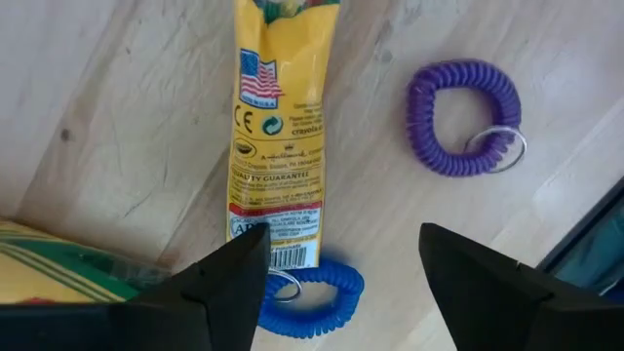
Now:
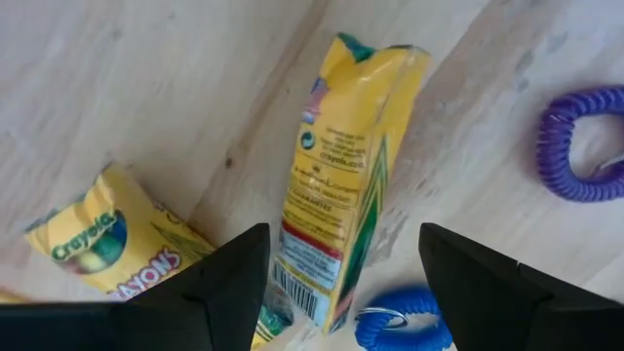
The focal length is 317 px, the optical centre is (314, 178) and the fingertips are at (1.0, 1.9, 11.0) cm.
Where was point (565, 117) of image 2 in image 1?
[427, 89]
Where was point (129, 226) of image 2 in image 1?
out of view
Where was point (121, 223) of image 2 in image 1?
out of view
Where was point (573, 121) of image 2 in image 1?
[434, 92]
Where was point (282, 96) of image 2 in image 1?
[122, 57]
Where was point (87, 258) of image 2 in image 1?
out of view
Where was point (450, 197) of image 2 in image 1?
[331, 174]
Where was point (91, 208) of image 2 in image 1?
out of view
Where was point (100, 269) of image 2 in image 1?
out of view
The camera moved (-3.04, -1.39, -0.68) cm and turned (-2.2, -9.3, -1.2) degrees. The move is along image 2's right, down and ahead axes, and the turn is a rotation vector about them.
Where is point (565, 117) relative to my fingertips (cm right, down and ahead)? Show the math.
Match in image 1: (427, 89)
Lens distortion: small
With the camera's turn undone = (427, 89) rotated by (2.2, 9.3, 1.2) degrees = (493, 71)
Disparity in x = 493 - 565 = -72 px
Pixels from centre = 493 - 314 = 179 px
Depth = (focal length × move right - pixels from centre × move ahead) / disparity = (317 × (-3.04) - 179 × (-0.68)) / (-72) = (-963.68 - (-121.72)) / (-72) = -841.96 / (-72) = 11.7 cm
Right of the camera = (x - centre x) × depth / focal length = (565 - 314) × 11.7 / 317 = 9.3 cm
Down from the camera = (y - centre y) × depth / focal length = (117 - 178) × 11.7 / 317 = -2.3 cm
Offset = (right, down, depth) - fingertips = (9.3, -2.3, 11.7) - (1.0, 1.9, 11.0) = (8.3, -4.2, 0.7) cm
Between the fingers? no
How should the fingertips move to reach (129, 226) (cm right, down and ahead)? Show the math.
Match in image 1: out of view, so can't triangulate
Depth by eye ≈ 10.3 cm
Right of the camera = (x - centre x) × depth / focal length = (129 - 314) × 10.3 / 317 = -6.0 cm
Down from the camera = (y - centre y) × depth / focal length = (226 - 178) × 10.3 / 317 = 1.6 cm
Offset = (right, down, depth) - fingertips = (-6.0, 1.6, 10.3) - (1.0, 1.9, 11.0) = (-7.0, -0.3, -0.7) cm
Between the fingers? no
